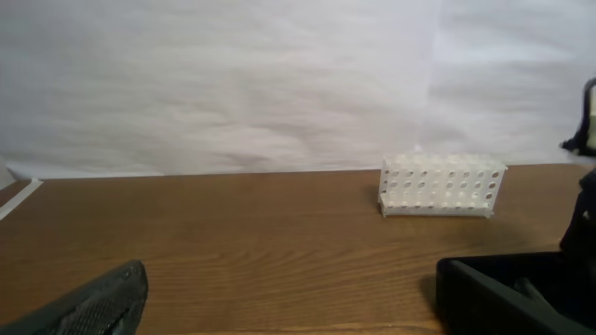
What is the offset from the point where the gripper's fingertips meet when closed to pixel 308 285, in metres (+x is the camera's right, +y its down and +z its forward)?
(0.021, 0.109, 0.275)

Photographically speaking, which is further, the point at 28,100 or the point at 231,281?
the point at 28,100

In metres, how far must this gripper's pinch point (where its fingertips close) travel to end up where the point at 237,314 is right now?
0.277

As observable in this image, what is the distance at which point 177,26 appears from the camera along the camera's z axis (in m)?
0.536

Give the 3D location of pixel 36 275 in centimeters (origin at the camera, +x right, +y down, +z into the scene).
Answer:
(-33.5, 14.2, 39.3)

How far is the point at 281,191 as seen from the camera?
0.589 metres

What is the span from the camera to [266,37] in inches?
21.63

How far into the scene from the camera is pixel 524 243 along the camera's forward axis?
43.3 centimetres

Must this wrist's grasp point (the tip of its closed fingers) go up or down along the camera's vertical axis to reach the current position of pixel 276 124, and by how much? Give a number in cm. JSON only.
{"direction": "up", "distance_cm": 12.6}

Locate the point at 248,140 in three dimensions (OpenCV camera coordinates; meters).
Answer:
(-0.091, -0.057, 0.637)

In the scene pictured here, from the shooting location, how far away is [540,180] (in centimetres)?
61.1

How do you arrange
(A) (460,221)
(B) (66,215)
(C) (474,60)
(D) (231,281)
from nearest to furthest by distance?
(D) (231,281), (A) (460,221), (B) (66,215), (C) (474,60)

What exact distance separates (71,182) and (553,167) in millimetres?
1055

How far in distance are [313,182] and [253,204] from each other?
0.138 metres

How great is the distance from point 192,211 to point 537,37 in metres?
0.721

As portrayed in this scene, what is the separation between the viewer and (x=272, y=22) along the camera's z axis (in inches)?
21.22

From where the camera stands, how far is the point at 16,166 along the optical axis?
0.648m

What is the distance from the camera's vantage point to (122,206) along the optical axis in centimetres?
55.1

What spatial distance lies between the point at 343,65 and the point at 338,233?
12.54 inches

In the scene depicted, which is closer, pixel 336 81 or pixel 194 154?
pixel 336 81

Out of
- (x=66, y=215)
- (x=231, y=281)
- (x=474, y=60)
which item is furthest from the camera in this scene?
(x=474, y=60)

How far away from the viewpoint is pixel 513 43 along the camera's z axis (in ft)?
1.874

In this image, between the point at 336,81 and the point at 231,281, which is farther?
the point at 336,81

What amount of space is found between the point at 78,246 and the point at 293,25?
19.80 inches

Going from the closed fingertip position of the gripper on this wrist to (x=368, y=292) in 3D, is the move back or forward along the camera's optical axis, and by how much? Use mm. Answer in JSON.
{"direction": "forward", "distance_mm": 262}

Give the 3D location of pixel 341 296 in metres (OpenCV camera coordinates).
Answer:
(0.059, 0.152, 0.355)

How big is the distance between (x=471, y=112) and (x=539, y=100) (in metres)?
0.140
